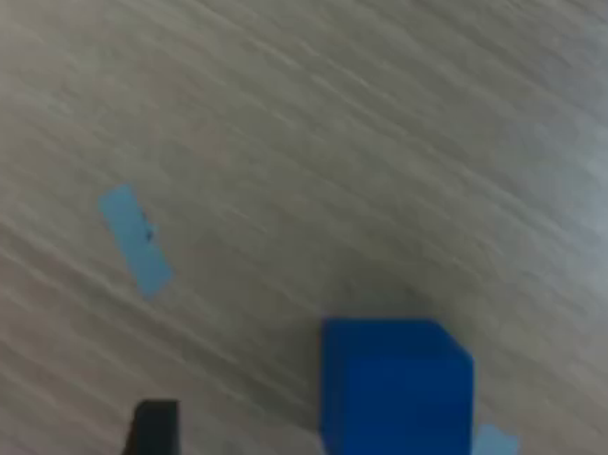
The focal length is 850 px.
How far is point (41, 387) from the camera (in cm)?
18.5
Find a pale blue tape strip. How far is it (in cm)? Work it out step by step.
Pixel: (133, 239)
Opposite edges: (112, 188), (161, 287)
Size in the image = √((161 - 112)² + (287 - 188)²) = 110 px
Actual size ≈ 2.4 cm
Distance = focal length × actual size / size in the image = 850 × 2.4 / 110 = 18.5 cm
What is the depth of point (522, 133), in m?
0.187
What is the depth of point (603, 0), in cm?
18.6
